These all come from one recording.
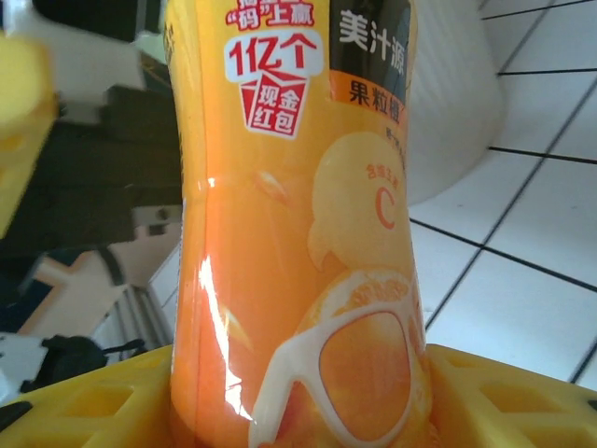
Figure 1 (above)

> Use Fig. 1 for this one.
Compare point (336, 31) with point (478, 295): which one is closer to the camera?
point (336, 31)
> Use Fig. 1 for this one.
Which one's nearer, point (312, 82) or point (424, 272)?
point (312, 82)
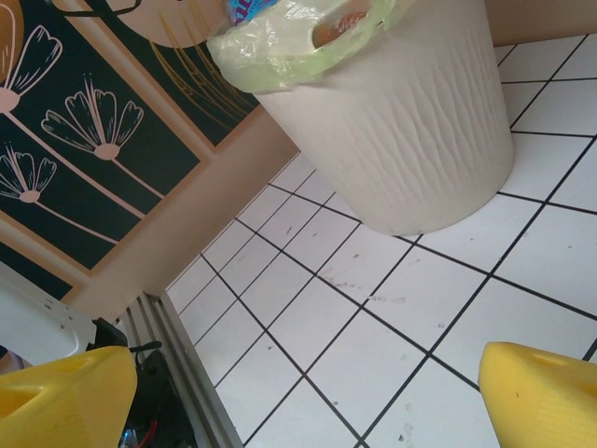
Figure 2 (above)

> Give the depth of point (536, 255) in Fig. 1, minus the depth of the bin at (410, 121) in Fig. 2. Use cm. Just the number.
-5.2
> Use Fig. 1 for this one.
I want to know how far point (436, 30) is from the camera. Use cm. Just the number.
27.1
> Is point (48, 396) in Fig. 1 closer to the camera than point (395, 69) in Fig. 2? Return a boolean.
true
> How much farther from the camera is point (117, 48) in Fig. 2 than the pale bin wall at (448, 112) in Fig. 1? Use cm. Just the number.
33.0
